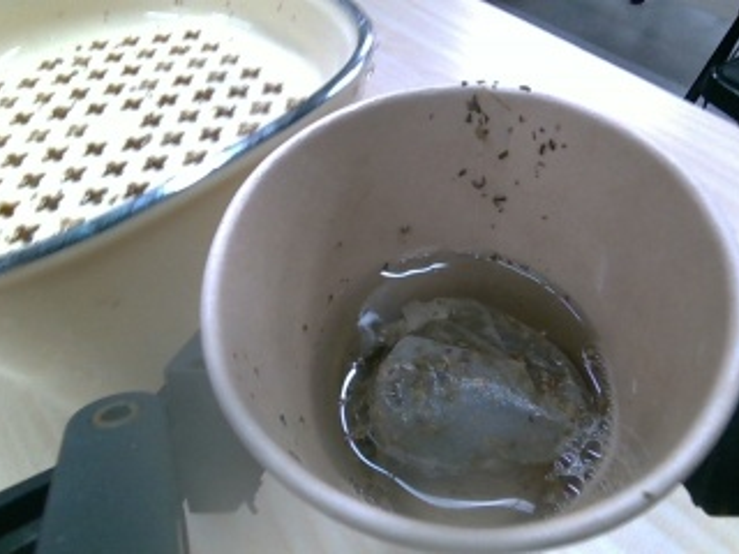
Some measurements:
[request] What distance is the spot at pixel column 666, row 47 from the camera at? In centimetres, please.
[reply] Maybe 154.0cm.
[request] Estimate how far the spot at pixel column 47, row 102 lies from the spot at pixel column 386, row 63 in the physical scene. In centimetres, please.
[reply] Somewhere around 24.9cm.
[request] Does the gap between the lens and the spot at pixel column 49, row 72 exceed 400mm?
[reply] nope
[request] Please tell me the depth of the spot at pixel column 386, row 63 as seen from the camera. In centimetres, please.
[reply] I'd say 36.5cm.
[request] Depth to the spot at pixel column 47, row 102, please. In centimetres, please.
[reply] Estimated at 17.0cm.
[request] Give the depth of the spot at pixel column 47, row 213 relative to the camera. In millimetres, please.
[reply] It's 138mm away.
